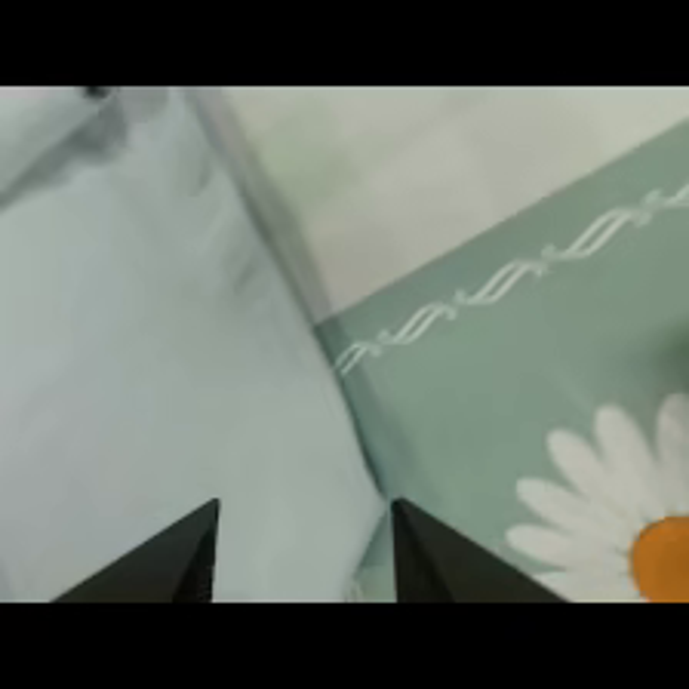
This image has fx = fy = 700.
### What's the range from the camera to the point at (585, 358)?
Approximately 25.0 cm.

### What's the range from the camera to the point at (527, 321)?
Approximately 25.8 cm.

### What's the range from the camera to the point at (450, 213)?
Approximately 26.6 cm.

